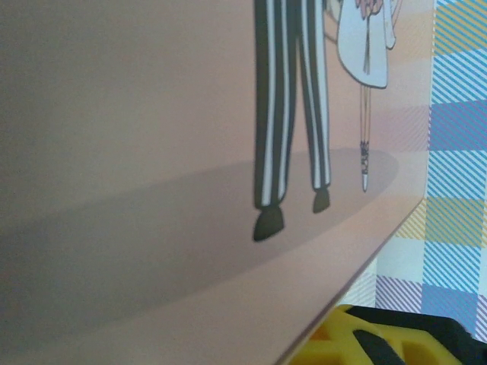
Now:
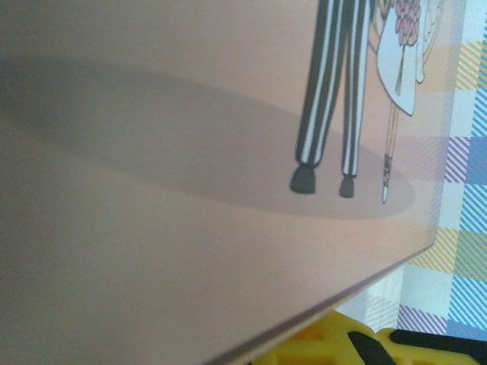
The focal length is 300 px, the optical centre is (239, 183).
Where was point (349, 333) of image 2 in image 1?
on the gripper
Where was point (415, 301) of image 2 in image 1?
[390, 270]
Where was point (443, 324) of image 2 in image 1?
[418, 289]
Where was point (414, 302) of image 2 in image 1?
[390, 271]
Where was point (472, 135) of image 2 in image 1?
[433, 102]
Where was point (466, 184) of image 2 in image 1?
[430, 151]
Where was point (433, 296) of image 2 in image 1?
[407, 264]
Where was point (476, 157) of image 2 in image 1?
[438, 124]
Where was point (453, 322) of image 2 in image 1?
[427, 286]
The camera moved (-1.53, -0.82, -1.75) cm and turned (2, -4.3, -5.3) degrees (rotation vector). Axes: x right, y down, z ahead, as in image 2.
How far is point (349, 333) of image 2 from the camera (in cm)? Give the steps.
Match in image 1: it moves with the camera, so can't triangulate
Depth ~ 6.0 cm
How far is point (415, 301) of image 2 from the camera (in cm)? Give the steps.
Match in image 1: (390, 270)
Lens distortion: small
With the camera's turn undone = (390, 270) rotated by (-2, 4.3, 5.3) degrees = (412, 301)
Shift in x = 412 - 415 = -3 px, too small to triangulate
Depth ~ 60.5 cm
